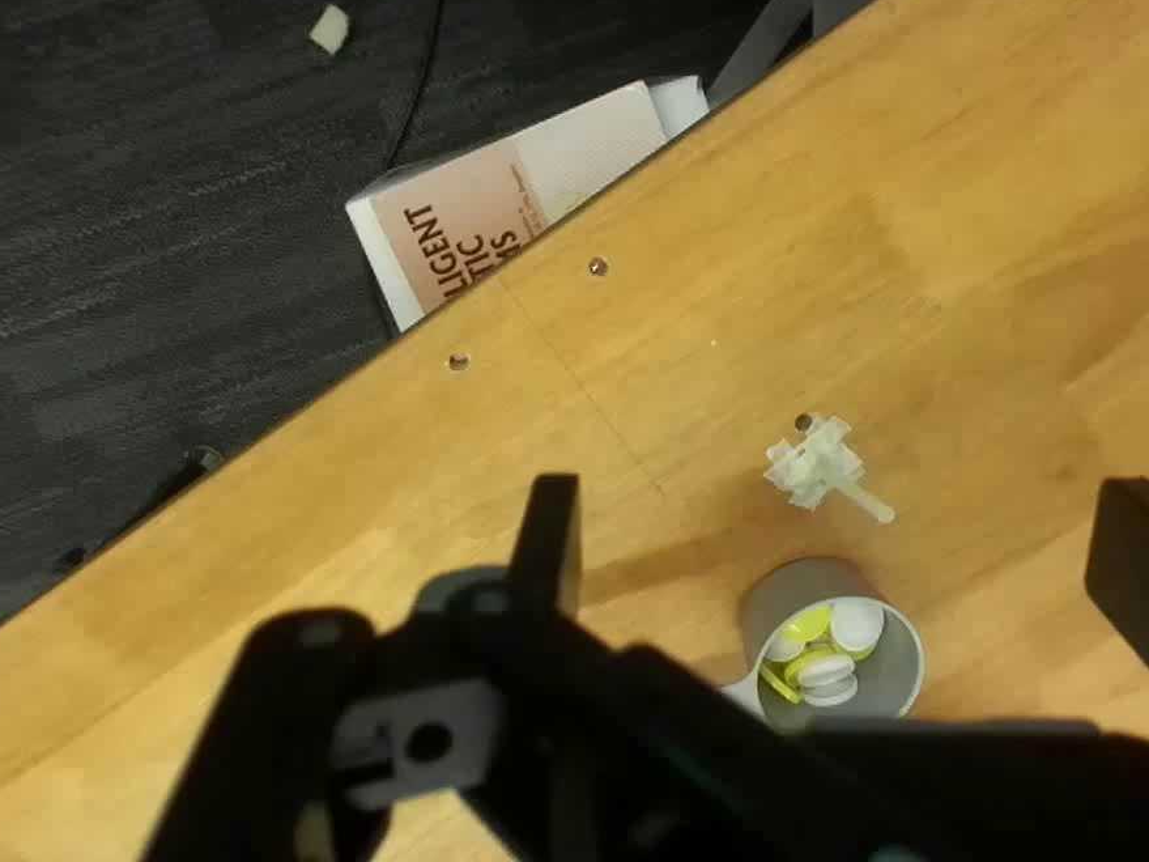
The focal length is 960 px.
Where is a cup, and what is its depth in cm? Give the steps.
Pixel: (813, 582)
Edge pixels: (745, 651), (917, 629)
Span in the image = √((917 − 745)² + (651 − 629)²) = 173 px
Real span ≈ 8.7 cm
Distance = focal length × real span / span in the image = 960 × 8.7 / 173 = 48.3 cm
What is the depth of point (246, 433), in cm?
119.9
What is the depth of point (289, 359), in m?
1.181
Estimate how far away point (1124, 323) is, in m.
0.496
